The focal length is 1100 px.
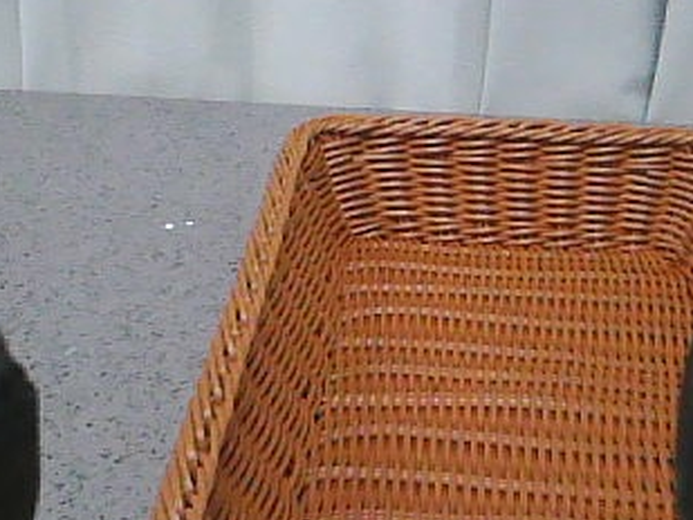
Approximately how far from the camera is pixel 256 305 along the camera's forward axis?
0.421m

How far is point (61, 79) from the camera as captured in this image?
0.757m

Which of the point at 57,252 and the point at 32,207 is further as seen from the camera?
the point at 32,207

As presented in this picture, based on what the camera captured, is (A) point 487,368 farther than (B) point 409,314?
No

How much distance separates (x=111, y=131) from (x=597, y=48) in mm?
324

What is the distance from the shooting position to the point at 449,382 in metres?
0.471

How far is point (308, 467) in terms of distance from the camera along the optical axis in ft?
1.375

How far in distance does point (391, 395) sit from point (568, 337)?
3.69 inches

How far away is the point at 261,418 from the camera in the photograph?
15.53 inches

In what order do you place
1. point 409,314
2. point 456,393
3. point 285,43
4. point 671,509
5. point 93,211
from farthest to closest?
point 285,43
point 93,211
point 409,314
point 456,393
point 671,509

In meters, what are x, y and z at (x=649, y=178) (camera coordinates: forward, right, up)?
(0.559, 0.155, 0.042)

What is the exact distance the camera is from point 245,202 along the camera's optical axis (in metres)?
0.631

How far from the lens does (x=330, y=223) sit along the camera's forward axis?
552 mm

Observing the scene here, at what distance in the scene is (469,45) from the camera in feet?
2.383

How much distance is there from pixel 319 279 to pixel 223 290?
0.066 meters

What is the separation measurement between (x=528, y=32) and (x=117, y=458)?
0.412 metres

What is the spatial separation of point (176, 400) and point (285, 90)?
1.102 feet

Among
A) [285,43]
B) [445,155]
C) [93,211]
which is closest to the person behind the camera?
[445,155]

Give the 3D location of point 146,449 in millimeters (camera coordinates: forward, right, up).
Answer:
(449, -79, -75)

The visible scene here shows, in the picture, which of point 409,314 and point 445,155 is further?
point 445,155

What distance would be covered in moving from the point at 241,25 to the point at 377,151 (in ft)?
0.698

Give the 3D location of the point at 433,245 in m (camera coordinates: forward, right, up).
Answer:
(0.571, 0.046, 0.008)

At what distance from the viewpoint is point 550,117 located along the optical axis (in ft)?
2.462
